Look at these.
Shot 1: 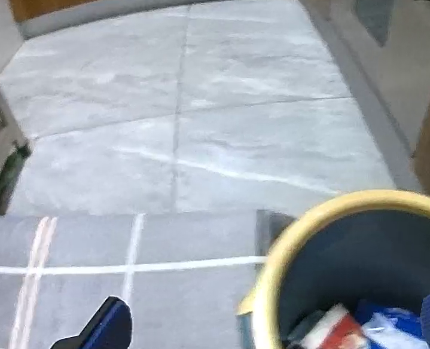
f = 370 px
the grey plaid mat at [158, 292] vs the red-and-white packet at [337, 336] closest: The grey plaid mat.
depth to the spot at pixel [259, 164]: 756 millimetres.
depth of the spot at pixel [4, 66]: 1320 millimetres.
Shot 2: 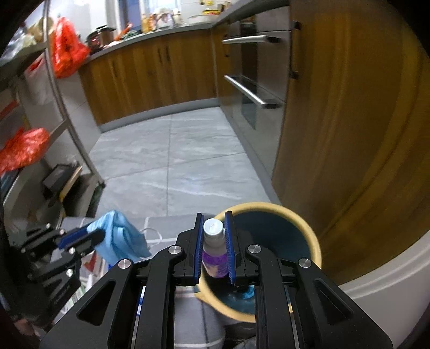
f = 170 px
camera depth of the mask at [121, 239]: 152 millimetres.
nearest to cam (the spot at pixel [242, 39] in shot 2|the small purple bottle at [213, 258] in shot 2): The small purple bottle at [213, 258] in shot 2.
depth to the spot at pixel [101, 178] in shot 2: 784 millimetres.
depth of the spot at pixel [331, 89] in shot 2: 218 millimetres.
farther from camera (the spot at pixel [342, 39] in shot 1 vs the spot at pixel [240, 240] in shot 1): The spot at pixel [342, 39] in shot 1.
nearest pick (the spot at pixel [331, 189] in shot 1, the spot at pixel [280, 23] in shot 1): The spot at pixel [331, 189] in shot 1.
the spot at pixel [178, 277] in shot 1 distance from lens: 349 millimetres.
